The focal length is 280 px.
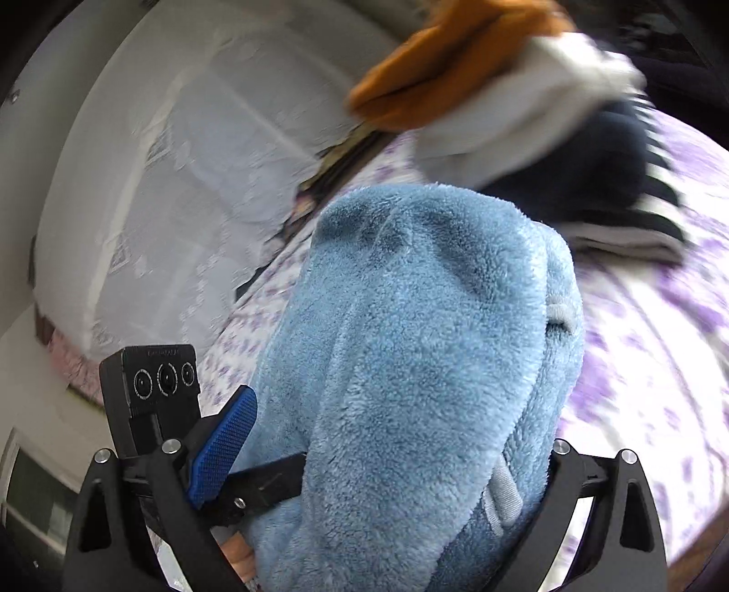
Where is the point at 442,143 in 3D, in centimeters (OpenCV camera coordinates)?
(5.2, -11.4, 16.3)

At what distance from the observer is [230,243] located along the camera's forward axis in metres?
0.848

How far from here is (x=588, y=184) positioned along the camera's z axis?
12.1 centimetres

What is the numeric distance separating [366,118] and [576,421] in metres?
0.234

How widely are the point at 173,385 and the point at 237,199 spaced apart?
0.763 m

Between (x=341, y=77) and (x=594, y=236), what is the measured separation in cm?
79.1

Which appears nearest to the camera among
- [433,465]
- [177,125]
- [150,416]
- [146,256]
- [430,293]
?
[433,465]

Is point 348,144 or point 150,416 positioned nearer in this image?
point 150,416

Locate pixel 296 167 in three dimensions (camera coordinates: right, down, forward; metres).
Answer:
(-0.202, -0.409, 0.712)

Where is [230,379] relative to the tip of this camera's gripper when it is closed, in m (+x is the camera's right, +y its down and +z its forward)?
(-0.359, 0.143, 0.529)

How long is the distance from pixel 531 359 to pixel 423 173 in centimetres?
18.2

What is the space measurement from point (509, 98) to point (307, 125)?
71.4 centimetres

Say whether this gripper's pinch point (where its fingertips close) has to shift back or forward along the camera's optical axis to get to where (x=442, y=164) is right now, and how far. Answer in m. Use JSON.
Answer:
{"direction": "forward", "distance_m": 0.054}

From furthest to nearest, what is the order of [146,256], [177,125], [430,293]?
[146,256] → [177,125] → [430,293]

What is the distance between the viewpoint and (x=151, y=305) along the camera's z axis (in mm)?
883

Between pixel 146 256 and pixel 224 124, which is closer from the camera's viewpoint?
pixel 224 124

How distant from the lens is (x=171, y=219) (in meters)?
0.755

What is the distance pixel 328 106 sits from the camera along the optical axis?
626mm

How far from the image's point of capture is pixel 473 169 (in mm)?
174

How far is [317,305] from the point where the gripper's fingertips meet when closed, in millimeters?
49

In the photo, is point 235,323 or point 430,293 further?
point 235,323

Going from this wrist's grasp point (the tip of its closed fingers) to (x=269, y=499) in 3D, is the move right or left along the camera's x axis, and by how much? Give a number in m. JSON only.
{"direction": "left", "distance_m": 0.041}

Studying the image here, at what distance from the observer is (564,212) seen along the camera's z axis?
0.490ft

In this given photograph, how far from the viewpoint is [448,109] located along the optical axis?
0.426 ft

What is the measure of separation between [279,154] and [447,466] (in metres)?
0.827

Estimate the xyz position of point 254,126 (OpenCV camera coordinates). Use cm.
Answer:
(-31.8, -51.7, 61.9)

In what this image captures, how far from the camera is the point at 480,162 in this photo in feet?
0.543
